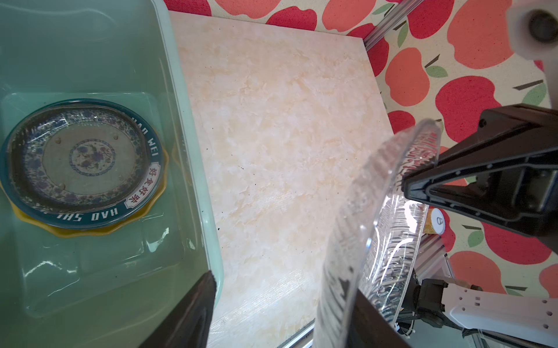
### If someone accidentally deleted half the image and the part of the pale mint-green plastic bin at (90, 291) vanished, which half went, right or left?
left

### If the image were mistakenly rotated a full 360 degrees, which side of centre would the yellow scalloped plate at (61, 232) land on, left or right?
left

